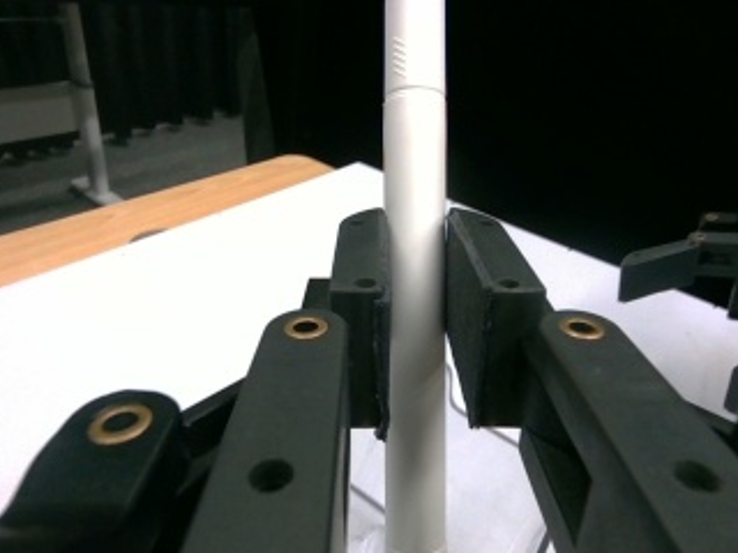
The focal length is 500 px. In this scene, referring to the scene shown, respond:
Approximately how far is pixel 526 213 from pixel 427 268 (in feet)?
2.558

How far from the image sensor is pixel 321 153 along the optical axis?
130.2 cm

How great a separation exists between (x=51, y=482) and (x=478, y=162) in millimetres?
866

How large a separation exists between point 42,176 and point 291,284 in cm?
194.5

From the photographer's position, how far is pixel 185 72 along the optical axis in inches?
92.44

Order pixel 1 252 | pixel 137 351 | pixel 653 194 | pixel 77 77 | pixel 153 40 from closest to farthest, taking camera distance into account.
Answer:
pixel 137 351 < pixel 1 252 < pixel 653 194 < pixel 77 77 < pixel 153 40

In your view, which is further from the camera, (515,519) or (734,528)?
(515,519)

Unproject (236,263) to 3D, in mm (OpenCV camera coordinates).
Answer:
(-99, -10, 378)

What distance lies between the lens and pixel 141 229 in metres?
0.433

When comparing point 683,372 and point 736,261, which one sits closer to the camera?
point 736,261

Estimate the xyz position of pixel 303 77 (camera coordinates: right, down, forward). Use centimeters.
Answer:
(-16.3, -49.9, 125.3)

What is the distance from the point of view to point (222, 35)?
240.9cm

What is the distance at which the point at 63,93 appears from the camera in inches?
60.84

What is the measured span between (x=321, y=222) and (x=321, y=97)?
0.869 m

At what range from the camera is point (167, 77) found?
2.286 m

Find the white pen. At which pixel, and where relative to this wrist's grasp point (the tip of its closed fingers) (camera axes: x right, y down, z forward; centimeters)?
(416, 231), offset (-0.4, -1.0, -1.9)

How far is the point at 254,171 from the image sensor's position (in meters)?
0.566

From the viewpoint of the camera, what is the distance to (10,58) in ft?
5.596
